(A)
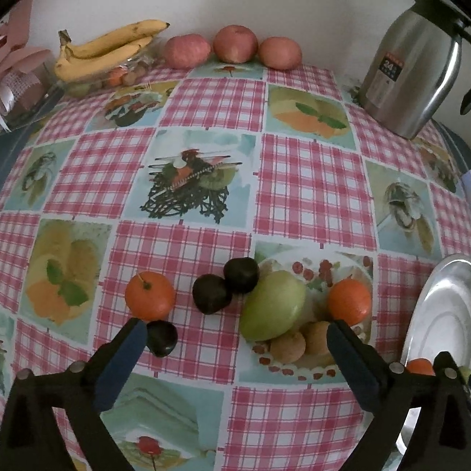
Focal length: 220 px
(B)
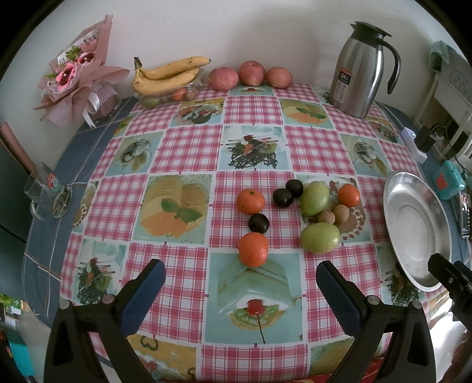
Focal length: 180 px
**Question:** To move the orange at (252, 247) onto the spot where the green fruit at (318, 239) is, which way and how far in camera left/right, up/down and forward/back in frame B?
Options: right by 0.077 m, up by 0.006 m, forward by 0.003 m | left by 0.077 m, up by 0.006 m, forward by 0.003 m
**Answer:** right by 0.077 m, up by 0.006 m, forward by 0.003 m

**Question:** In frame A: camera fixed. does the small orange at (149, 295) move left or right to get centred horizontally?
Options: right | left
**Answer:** right

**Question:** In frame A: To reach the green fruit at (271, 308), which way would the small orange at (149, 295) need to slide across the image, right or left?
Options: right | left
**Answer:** right

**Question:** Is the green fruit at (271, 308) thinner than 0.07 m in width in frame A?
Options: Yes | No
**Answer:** Yes

